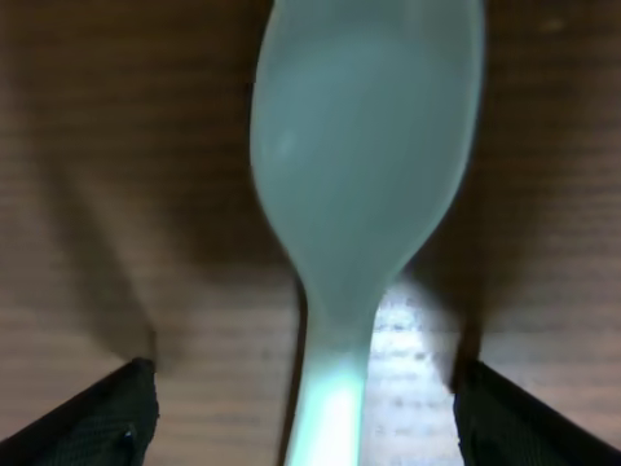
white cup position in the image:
no white cup in view
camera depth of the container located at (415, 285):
container not visible
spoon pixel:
(362, 194)
